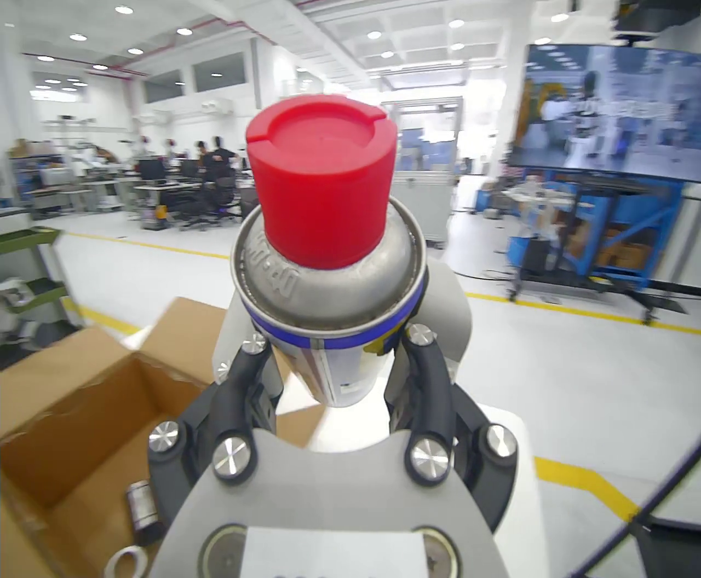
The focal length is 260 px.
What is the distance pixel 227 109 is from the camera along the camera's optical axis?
5249 mm

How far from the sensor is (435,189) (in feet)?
9.91

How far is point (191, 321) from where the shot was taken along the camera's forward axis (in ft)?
1.50

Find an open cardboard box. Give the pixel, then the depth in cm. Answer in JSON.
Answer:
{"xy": [72, 405], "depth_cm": 36.4}

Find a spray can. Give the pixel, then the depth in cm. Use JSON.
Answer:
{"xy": [328, 307], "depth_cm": 7.1}

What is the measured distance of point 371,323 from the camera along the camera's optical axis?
72mm

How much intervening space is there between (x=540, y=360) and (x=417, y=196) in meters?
2.19

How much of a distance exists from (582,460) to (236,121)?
6.66 meters

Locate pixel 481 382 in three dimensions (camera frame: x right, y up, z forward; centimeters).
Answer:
(75.4, -56.6, 136.1)

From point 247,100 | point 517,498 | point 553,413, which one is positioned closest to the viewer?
point 517,498

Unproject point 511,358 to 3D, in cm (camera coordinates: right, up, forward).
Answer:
(102.6, -49.3, 151.5)

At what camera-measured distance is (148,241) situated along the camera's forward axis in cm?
328.2

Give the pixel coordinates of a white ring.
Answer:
(127, 560)

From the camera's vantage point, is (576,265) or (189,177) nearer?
(576,265)

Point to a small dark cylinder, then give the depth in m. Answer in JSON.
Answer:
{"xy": [141, 500], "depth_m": 0.327}

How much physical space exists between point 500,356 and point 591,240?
1.58 meters

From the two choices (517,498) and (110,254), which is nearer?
(517,498)

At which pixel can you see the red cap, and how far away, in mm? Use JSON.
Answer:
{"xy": [322, 186], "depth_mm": 51}

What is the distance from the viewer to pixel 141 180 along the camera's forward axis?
11.571ft

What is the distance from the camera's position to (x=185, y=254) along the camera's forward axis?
2959 mm

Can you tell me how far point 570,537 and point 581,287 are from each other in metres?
2.17

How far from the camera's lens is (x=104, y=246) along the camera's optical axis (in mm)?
3076
